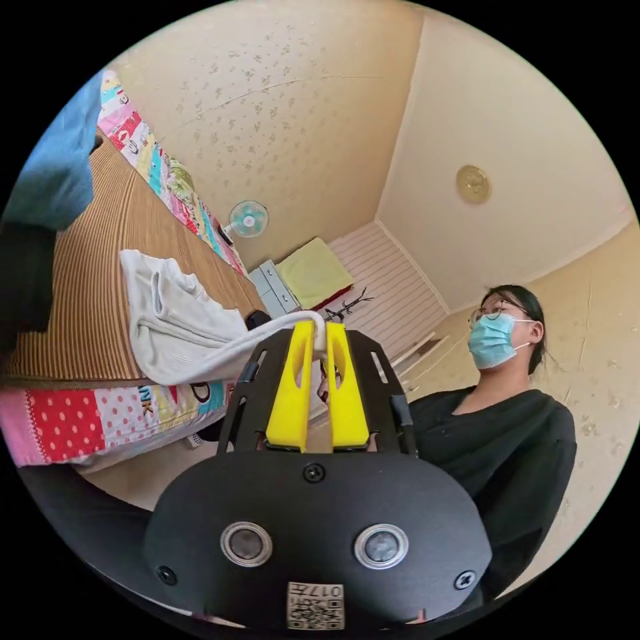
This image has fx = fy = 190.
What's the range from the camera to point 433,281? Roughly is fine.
~3.2 m.
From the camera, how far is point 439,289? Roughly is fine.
~3.2 m.
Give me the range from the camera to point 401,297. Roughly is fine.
~3.3 m.
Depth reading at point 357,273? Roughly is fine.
~3.3 m.
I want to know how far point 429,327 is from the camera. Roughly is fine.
~3.2 m.
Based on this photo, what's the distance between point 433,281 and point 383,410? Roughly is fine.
~3.9 m.
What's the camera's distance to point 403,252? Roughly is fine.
~3.4 m.
